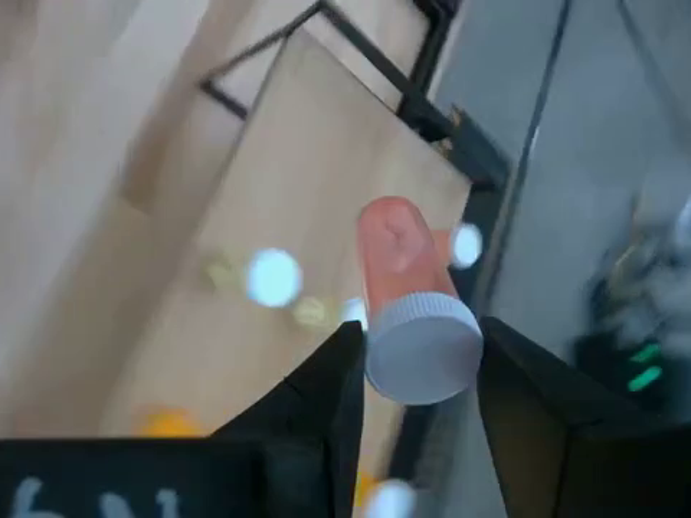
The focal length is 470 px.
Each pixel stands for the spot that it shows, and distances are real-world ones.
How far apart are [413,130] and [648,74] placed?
378.3 cm

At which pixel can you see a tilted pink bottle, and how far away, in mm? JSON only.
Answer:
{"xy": [406, 294], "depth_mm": 104}

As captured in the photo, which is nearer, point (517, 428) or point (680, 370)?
point (517, 428)

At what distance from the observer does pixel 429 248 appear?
125 millimetres

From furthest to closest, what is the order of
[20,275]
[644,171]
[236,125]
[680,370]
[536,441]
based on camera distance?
[644,171] > [680,370] > [236,125] > [20,275] > [536,441]

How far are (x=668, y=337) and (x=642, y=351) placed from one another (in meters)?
0.171

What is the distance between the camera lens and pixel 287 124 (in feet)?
0.950

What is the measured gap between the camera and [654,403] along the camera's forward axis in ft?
7.672

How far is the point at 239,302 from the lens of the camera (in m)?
0.272

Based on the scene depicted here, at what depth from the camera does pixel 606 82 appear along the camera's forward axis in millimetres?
2872

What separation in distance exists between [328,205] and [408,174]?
80 mm

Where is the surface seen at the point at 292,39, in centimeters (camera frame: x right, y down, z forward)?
(-3.2, -13.7, 29.1)

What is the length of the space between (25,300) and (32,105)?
0.447ft

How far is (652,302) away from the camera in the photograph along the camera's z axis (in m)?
2.710

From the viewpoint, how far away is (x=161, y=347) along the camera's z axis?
0.247 meters

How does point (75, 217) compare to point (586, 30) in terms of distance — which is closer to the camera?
point (75, 217)

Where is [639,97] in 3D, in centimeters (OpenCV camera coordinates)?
(207.8, -114.4, 317.0)

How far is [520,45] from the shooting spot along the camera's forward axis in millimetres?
2285
